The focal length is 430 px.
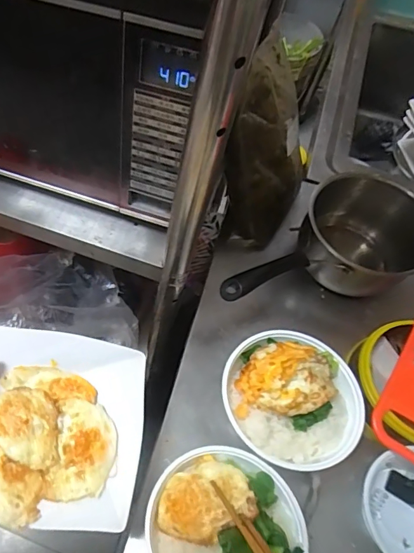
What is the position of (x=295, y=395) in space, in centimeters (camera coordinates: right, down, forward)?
(9.7, 14.0, 53.4)

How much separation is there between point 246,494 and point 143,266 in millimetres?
295

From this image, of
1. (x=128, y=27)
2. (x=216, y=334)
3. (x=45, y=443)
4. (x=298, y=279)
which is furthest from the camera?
(x=298, y=279)

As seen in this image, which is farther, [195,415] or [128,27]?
[195,415]

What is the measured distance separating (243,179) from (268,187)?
4.3cm

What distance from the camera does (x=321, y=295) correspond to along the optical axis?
0.733 metres

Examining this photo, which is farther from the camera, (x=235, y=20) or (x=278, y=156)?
(x=278, y=156)

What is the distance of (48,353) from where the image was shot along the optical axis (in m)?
0.482

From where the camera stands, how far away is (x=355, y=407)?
0.570m

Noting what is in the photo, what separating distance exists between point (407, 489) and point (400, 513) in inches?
1.18

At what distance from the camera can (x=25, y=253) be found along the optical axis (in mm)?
642

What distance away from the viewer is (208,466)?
1.595ft

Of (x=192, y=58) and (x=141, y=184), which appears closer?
(x=192, y=58)

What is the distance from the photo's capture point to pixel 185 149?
402mm

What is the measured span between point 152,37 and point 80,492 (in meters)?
0.439

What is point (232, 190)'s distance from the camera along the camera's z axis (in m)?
0.717

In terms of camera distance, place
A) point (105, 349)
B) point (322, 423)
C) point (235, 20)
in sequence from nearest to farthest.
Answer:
1. point (235, 20)
2. point (105, 349)
3. point (322, 423)

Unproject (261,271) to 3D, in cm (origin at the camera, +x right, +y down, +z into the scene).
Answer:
(6.5, -0.5, 60.0)

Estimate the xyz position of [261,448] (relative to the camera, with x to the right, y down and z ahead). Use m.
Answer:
(0.058, 0.205, 0.530)

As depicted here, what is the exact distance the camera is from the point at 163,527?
1.485 feet

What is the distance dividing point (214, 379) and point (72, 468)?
243 mm

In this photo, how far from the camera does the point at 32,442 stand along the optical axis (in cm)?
42.8

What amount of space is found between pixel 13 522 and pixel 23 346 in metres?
0.182
